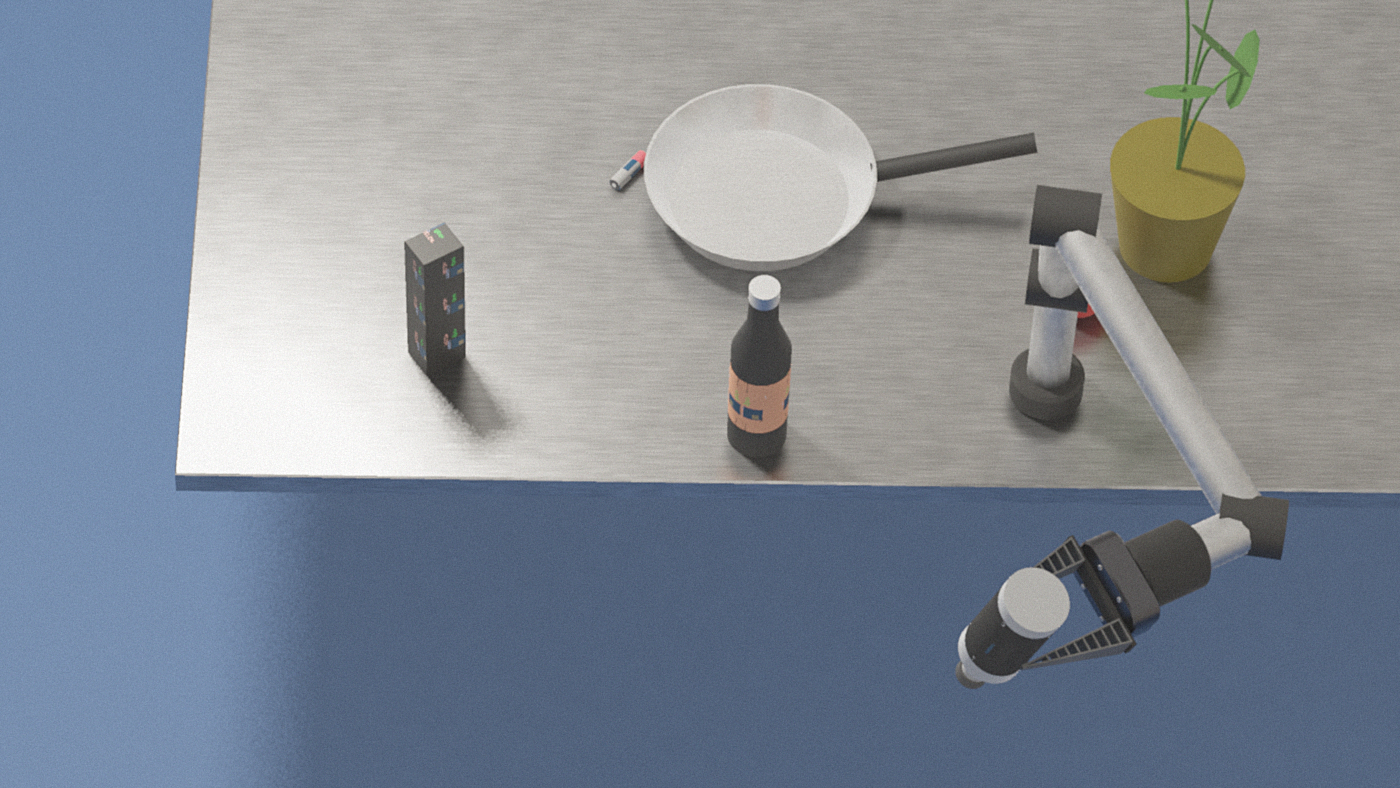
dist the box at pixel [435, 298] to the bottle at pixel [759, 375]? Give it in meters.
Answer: 0.34
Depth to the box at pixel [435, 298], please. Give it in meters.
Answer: 5.09
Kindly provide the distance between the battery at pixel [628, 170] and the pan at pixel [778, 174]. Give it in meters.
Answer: 0.16
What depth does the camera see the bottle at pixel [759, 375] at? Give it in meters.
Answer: 5.02
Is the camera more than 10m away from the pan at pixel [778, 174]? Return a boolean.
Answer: false
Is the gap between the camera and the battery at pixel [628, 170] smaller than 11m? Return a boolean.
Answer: true
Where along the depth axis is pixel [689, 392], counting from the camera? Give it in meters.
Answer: 5.18
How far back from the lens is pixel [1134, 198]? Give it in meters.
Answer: 5.19
